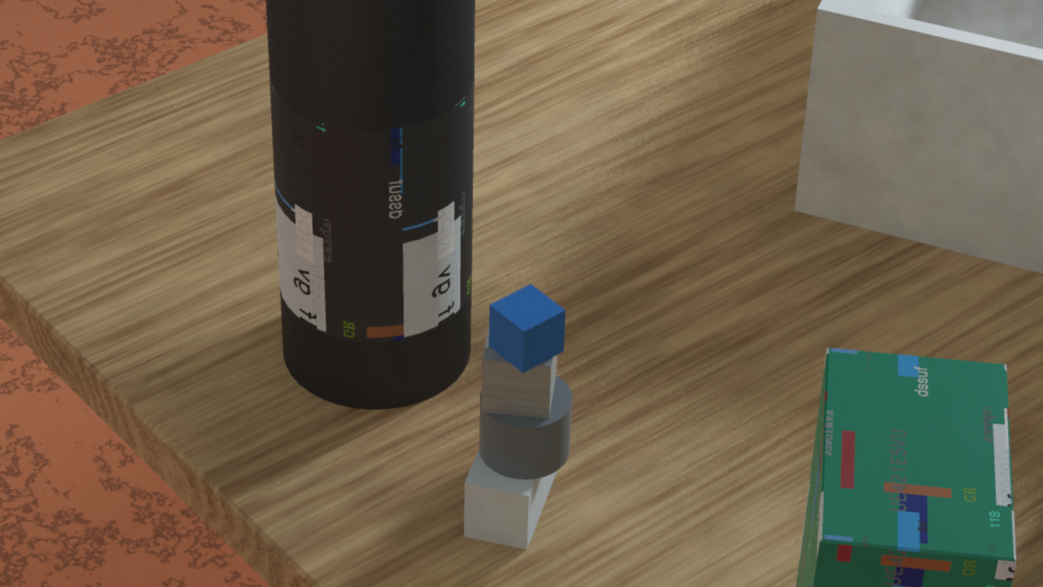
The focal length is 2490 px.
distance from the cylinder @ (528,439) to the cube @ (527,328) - 0.057m
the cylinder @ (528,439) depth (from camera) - 1.038m
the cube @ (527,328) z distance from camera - 1.006m
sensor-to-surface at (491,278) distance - 1.209m
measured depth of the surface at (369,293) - 1.090m
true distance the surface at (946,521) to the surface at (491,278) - 0.421m
